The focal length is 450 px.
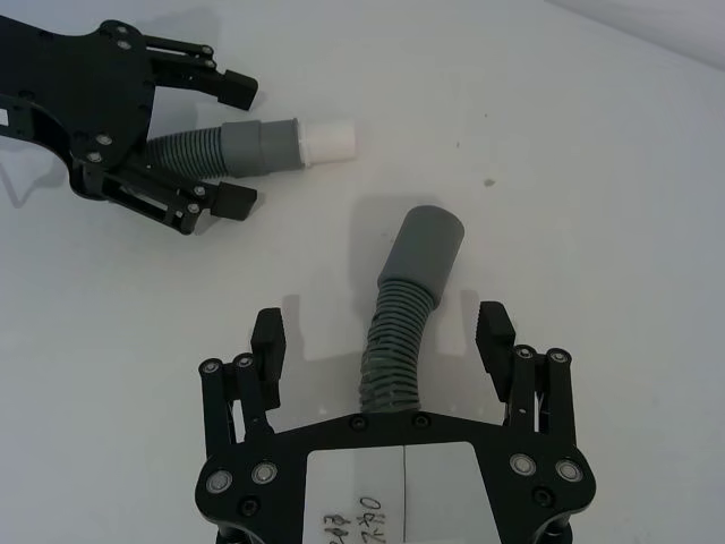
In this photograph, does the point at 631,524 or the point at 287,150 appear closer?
the point at 631,524

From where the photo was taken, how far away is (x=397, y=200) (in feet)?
0.677

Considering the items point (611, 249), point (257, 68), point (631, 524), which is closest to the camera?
point (631, 524)

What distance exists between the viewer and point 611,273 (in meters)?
0.184

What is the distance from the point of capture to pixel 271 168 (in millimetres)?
209

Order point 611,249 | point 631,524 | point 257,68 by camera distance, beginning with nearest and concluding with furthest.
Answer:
point 631,524 → point 611,249 → point 257,68

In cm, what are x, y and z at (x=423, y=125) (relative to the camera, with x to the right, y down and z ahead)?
(2.9, -7.4, 22.4)

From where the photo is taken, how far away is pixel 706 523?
0.479 ft

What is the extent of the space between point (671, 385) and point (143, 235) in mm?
230

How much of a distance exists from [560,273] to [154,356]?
0.172 m

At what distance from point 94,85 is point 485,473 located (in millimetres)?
184

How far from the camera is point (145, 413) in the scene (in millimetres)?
173

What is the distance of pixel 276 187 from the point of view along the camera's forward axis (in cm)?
21.4

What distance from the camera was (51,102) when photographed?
15.4 cm

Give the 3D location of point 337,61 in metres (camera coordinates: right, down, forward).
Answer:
(-0.016, -0.118, 0.249)

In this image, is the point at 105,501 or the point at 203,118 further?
the point at 203,118

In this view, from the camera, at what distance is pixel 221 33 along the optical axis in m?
0.266

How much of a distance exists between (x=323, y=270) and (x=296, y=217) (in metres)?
0.031

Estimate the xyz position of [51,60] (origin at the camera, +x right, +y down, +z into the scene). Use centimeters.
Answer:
(-11.3, -7.6, 15.8)

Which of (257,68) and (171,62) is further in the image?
(257,68)

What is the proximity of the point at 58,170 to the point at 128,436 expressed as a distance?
0.478 ft

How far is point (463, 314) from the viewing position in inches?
7.14

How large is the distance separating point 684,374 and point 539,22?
0.668 feet
